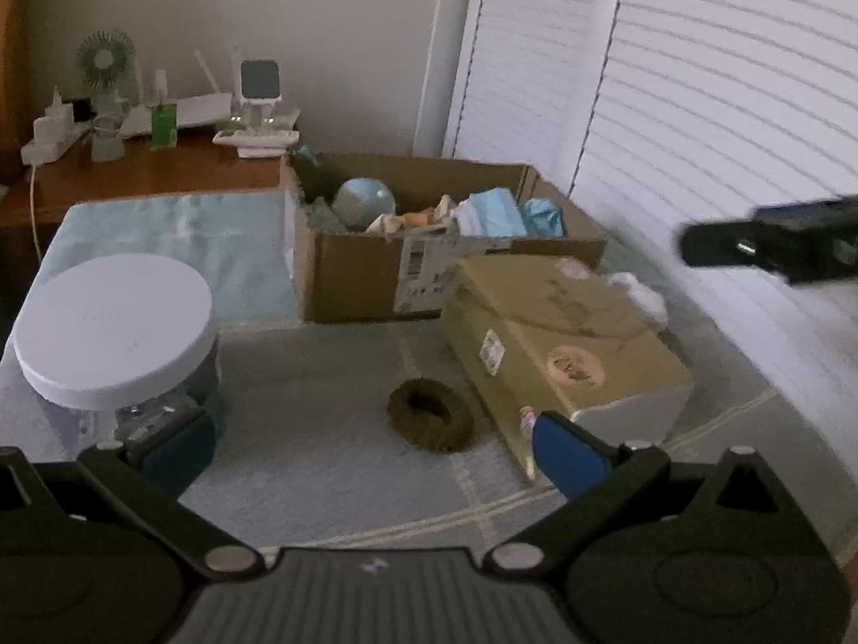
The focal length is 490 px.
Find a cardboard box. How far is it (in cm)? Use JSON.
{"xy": [541, 336], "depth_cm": 23.1}
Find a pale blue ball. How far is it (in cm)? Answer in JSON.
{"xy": [363, 200], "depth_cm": 36.6}
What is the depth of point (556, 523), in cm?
6.8
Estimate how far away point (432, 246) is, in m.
0.296
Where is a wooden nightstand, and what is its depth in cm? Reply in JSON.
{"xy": [191, 167], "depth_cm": 66.1}
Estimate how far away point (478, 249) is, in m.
0.305
